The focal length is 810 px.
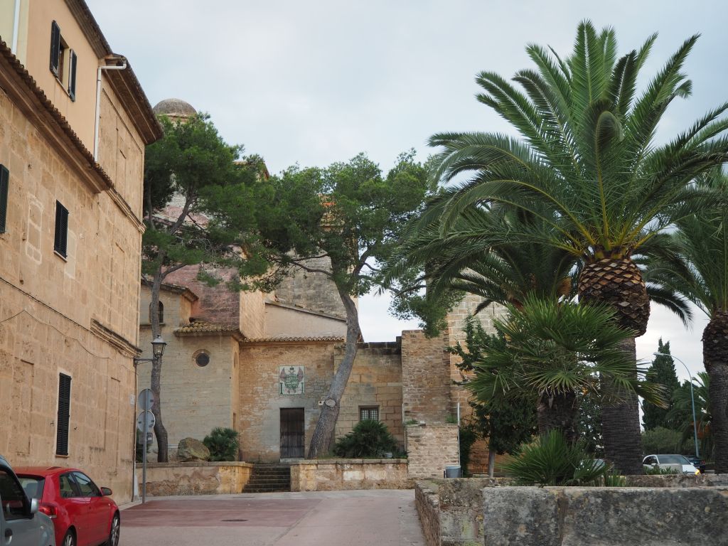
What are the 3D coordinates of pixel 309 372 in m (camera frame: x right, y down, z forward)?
(-2.20, 4.05, 32.91)

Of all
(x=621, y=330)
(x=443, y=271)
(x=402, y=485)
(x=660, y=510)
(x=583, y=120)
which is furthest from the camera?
(x=402, y=485)

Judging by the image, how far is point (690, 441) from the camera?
158 feet

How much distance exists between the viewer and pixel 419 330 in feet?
106

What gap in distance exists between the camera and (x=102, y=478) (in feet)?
57.9

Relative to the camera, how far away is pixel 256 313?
3678 centimetres

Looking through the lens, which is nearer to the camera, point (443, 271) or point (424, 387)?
point (443, 271)

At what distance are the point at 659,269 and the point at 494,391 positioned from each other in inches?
419

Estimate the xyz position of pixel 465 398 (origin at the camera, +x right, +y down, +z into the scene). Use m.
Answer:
(3.94, 4.88, 31.59)

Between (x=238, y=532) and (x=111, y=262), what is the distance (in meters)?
8.34

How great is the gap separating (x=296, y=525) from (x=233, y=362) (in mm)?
17907

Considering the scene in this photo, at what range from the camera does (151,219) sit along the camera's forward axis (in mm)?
26891

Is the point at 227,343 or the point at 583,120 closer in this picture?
the point at 583,120

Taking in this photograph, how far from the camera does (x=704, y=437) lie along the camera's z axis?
41875 millimetres

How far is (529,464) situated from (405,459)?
61.3ft

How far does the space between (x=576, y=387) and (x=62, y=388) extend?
31.8 ft

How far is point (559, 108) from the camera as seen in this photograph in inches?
575

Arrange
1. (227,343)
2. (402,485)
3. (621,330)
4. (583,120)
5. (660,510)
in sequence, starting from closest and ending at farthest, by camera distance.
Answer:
(660,510)
(621,330)
(583,120)
(402,485)
(227,343)

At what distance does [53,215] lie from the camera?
49.1 ft

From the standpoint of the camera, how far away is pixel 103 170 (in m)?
17.6

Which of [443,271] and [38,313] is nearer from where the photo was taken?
[38,313]

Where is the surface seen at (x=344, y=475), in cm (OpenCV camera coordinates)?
(-61, 633, 2542)

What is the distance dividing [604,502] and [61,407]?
512 inches
